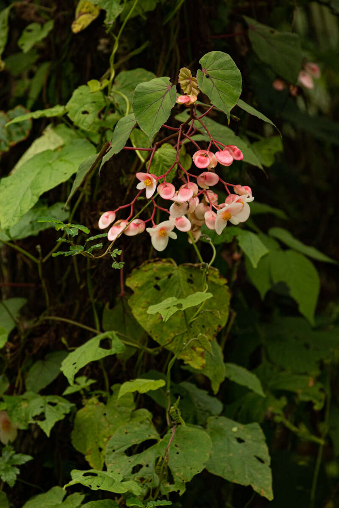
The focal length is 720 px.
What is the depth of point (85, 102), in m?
0.855
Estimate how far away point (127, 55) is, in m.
0.922
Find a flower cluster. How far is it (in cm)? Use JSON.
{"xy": [185, 200], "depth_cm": 67.3}
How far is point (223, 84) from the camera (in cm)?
65.3
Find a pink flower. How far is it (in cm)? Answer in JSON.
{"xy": [162, 234], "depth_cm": 71.3}
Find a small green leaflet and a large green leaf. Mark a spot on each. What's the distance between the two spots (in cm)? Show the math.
Small green leaflet: pixel (220, 80), depth ≈ 65.4 cm
Large green leaf: pixel (179, 287), depth ≈ 79.6 cm
Offset across the image ≈ 19.8 cm
Depth offset = 79.6 − 65.4 = 14.2 cm
Total distance = √(offset across the image² + depth offset²) = √(19.8² + 14.2²) = 24.4 cm
